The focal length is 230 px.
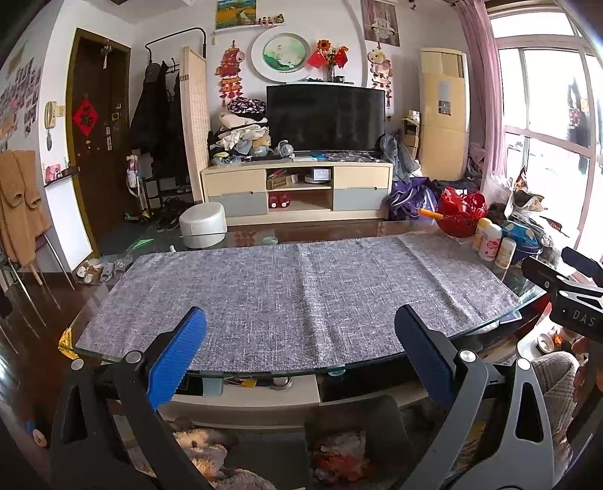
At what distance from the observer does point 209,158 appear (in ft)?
5.834

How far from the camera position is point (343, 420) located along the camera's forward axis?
0.350m

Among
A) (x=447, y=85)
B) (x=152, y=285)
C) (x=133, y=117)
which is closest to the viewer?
(x=152, y=285)

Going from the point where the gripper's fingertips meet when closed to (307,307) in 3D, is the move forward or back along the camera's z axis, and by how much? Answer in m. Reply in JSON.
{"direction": "forward", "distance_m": 0.299}

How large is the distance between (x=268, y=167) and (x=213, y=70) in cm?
120.4

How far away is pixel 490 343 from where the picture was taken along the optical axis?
0.472m

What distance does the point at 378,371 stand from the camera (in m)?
0.461

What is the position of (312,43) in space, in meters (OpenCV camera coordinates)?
(0.092, -1.856, 1.570)

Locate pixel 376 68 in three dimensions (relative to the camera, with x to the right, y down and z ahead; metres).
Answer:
(0.730, -1.707, 1.723)

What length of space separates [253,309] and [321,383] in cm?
22.7

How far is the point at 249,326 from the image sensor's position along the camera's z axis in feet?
1.268

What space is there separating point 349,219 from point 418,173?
797 mm

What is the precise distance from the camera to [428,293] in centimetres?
44.2

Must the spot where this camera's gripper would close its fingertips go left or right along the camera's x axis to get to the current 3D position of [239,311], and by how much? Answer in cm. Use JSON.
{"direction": "left", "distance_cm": 12.0}

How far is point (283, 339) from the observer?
0.362m

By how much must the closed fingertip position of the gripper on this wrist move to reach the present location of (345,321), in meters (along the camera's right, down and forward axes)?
(0.076, 0.106, 0.264)

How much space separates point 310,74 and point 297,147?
2.477ft

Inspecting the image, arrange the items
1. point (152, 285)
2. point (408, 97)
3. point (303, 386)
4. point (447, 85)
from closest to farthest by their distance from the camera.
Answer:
point (303, 386), point (152, 285), point (447, 85), point (408, 97)

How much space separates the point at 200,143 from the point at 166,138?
51.0 centimetres

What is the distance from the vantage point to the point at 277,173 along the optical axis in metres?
1.743

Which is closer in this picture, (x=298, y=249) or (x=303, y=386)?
(x=303, y=386)

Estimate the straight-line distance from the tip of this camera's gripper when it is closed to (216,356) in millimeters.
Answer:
279

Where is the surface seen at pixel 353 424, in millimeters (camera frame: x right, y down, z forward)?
(98, 350, 338)

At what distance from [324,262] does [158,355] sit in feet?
1.685

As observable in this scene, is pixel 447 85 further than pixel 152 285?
Yes

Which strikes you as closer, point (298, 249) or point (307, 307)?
point (307, 307)

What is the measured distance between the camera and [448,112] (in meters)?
1.522
